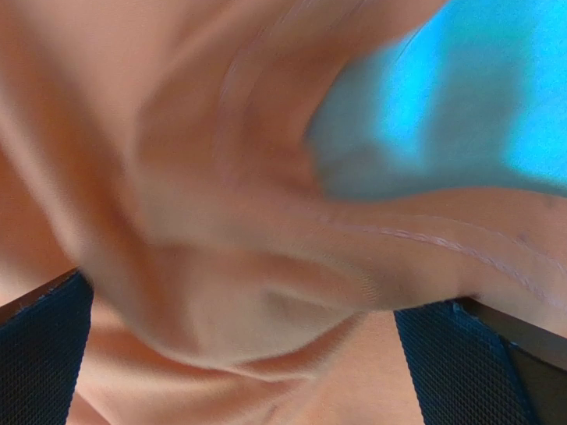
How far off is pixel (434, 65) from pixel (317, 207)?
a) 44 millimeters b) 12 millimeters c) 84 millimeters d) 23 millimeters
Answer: a) 44 millimeters
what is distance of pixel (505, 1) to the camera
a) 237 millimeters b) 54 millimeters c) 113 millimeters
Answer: c) 113 millimeters
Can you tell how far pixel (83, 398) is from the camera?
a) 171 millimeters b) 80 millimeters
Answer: a) 171 millimeters
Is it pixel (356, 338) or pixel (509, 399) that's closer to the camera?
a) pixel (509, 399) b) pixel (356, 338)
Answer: a) pixel (509, 399)
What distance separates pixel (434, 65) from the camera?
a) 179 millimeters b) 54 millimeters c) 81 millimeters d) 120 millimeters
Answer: d) 120 millimeters
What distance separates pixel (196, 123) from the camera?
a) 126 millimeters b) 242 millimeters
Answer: a) 126 millimeters
